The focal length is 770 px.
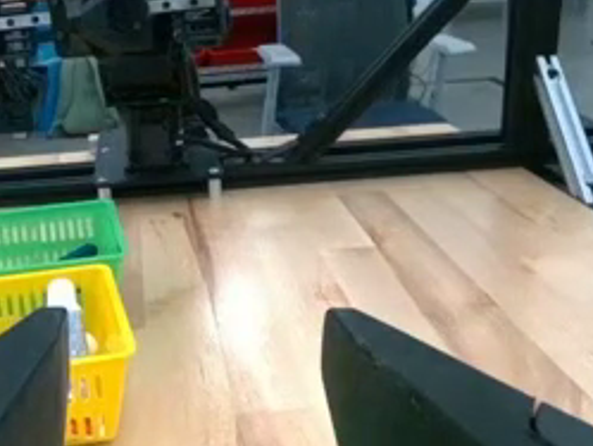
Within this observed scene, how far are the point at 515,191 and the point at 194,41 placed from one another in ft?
1.10

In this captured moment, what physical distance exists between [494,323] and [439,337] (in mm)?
41

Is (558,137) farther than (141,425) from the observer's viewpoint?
Yes

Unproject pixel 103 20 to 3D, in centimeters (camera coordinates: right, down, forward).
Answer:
(-13.6, -14.3, 52.7)

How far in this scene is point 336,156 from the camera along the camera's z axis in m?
0.80

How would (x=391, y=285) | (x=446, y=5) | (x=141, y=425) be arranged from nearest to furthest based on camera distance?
1. (x=141, y=425)
2. (x=391, y=285)
3. (x=446, y=5)

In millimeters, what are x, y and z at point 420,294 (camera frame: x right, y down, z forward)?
(79, 48, 552)

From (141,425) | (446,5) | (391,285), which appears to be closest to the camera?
(141,425)

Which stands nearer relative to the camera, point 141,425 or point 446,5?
point 141,425

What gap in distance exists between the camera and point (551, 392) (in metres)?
0.45

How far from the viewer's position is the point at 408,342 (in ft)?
0.32

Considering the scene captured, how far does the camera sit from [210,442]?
0.39 m

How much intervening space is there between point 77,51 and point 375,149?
1.228 ft

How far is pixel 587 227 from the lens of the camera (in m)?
0.67

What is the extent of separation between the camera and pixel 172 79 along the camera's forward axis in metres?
0.70

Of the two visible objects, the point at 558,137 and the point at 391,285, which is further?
the point at 558,137

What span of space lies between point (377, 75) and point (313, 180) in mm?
117

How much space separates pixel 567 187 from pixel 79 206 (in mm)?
446

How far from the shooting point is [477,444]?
7.3 cm

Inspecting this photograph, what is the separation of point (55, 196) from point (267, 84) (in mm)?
2063

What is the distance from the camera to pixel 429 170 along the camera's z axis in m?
0.80

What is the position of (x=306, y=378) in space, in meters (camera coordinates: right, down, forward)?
(0.003, 0.088, 0.451)

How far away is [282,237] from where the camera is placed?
2.124ft
